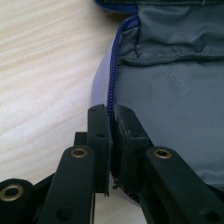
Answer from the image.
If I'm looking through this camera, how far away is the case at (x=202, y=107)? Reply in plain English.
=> In this image, the depth of the case at (x=202, y=107) is roughly 0.152 m.
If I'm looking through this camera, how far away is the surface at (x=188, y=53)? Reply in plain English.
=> In this image, the depth of the surface at (x=188, y=53) is roughly 0.172 m.
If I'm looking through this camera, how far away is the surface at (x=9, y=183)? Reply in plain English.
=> In this image, the depth of the surface at (x=9, y=183) is roughly 0.060 m.
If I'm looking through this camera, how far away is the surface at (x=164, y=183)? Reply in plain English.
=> In this image, the depth of the surface at (x=164, y=183) is roughly 0.062 m.
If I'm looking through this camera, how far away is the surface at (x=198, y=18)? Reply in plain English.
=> In this image, the depth of the surface at (x=198, y=18) is roughly 0.178 m.
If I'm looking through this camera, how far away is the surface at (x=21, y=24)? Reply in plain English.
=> In this image, the depth of the surface at (x=21, y=24) is roughly 0.169 m.
